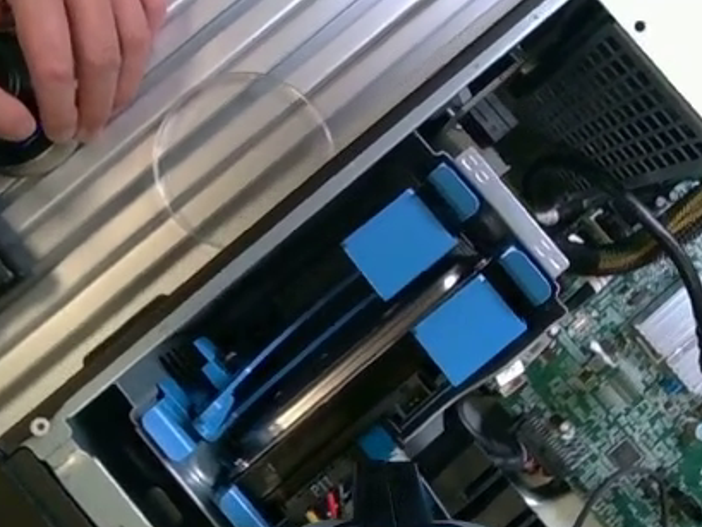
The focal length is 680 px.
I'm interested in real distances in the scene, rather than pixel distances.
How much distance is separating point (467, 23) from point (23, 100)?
0.757 ft

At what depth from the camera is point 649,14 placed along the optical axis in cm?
18.7

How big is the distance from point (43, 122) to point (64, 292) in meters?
0.09

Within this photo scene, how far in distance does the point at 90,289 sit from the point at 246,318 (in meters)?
0.15

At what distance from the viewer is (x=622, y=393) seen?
0.34 m

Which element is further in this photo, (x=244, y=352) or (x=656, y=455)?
(x=656, y=455)

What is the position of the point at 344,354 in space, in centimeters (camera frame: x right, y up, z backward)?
(-0.2, -2.7, -20.5)

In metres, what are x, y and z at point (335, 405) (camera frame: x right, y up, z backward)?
(-0.005, -0.042, -0.201)

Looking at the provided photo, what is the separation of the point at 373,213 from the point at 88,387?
9.4cm

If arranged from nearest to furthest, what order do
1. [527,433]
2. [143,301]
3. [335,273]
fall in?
[335,273] < [527,433] < [143,301]

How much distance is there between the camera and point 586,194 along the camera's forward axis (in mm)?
317

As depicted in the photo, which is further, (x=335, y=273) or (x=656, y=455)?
(x=656, y=455)

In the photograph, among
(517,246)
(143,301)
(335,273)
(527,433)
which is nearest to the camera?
(517,246)

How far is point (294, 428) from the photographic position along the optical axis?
0.20 m

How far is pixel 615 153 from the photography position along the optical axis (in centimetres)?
24.4

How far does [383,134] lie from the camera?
0.593ft

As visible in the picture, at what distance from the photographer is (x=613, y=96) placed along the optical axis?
21.7cm

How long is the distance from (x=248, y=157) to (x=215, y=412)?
0.602 ft

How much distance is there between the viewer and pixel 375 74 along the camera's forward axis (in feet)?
1.18

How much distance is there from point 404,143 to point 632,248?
11.4 centimetres

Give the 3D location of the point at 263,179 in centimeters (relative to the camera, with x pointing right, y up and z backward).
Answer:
(-4.7, 4.5, -35.8)

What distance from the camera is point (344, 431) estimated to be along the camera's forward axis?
20.0cm

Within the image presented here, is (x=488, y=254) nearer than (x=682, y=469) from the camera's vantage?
Yes
